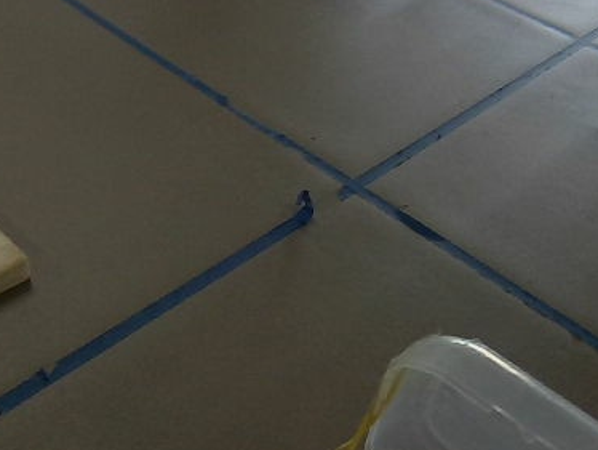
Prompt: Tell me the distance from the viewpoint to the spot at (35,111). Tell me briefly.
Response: 0.549 m or so.

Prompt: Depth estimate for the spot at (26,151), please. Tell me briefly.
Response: Roughly 0.512 m from the viewpoint.

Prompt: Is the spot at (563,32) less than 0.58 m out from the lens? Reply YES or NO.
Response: NO

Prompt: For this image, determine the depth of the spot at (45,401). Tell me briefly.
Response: 0.366 m from the camera.

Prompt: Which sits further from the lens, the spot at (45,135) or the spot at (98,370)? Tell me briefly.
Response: Probably the spot at (45,135).

